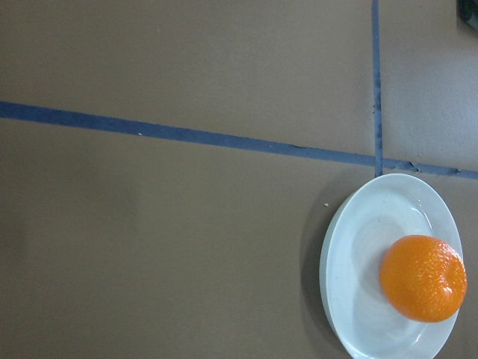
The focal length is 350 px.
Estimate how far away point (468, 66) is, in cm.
43.5
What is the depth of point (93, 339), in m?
0.227
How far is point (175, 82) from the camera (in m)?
0.263
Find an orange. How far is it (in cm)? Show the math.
Location: (423, 279)
Edge pixels: (415, 320), (431, 237)
Size in pixels = √((431 - 415)² + (320 - 237)²) = 85 px
Physical size ≈ 7.8 cm
Distance from the camera = focal length · physical size / size in pixels = 350 · 7.8 / 85 = 32.1 cm
